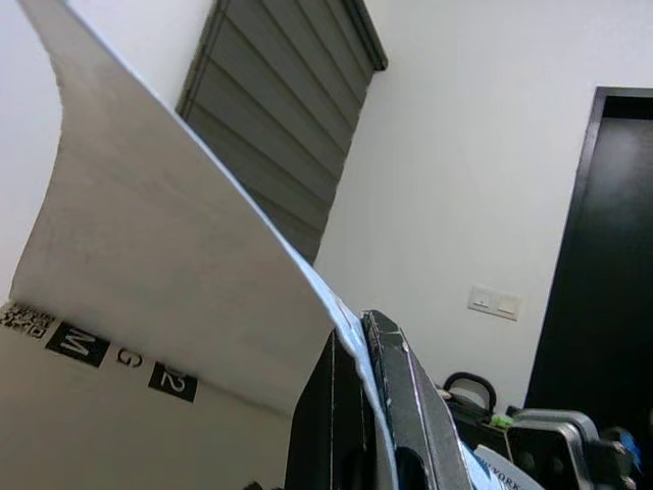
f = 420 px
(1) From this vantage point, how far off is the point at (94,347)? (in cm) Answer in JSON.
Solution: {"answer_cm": 14.5}
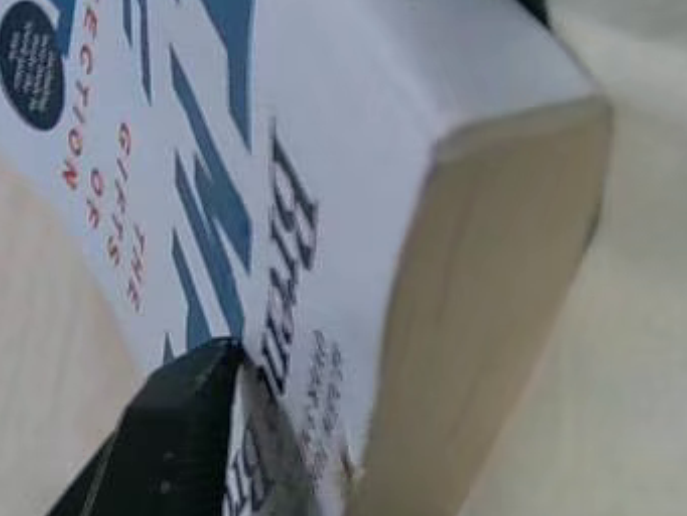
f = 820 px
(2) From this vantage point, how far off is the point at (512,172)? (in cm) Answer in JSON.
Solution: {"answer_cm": 6.5}
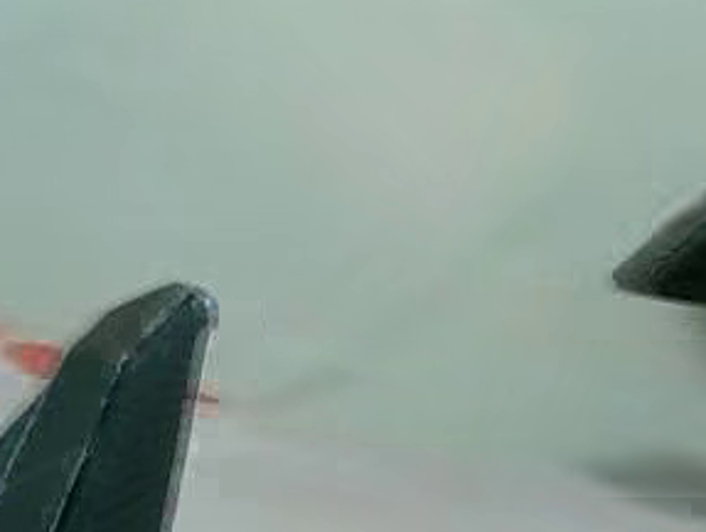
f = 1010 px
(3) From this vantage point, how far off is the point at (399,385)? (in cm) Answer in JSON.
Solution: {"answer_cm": 33.9}
